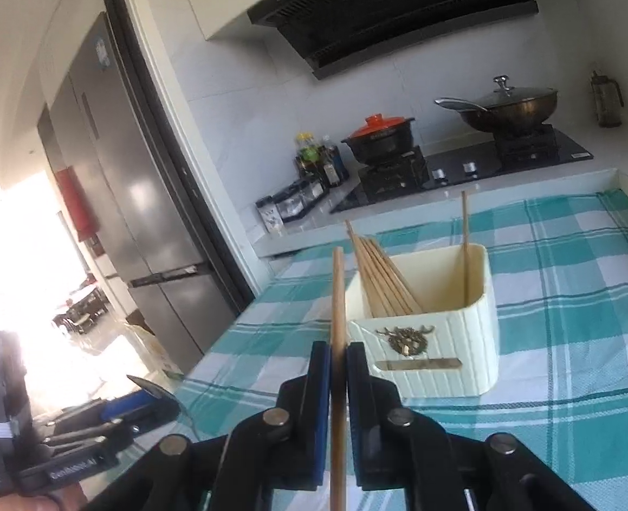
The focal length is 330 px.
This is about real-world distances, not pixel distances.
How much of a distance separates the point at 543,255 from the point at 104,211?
1.631m

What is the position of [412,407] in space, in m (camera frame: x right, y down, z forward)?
(0.109, 0.171, 0.335)

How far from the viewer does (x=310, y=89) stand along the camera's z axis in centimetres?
128.0

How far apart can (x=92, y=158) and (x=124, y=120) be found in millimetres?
383

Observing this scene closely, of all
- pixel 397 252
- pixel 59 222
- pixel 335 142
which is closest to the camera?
pixel 397 252

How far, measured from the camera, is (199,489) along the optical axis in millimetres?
61

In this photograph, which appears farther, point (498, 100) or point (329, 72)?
point (329, 72)

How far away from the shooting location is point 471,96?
101.8 cm

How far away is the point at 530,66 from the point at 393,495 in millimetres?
1279

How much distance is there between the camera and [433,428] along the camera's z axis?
0.225 feet

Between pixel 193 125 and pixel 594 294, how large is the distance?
102.5 cm

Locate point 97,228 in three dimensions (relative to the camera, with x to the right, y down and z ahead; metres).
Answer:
(-1.126, -0.143, 1.459)

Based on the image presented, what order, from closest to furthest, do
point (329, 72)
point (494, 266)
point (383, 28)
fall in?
point (494, 266)
point (383, 28)
point (329, 72)

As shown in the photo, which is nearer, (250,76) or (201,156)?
(201,156)

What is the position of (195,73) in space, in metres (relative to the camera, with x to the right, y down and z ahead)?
(-0.390, -0.586, 0.914)

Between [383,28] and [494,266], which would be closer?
[494,266]

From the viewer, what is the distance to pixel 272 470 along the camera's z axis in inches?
2.51

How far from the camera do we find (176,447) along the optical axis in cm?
6.4

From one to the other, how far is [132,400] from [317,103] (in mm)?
1321

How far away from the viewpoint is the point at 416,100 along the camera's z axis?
3.686 ft

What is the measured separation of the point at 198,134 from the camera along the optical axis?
908mm

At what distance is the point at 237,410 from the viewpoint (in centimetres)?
45.0

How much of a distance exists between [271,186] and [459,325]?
0.984 meters
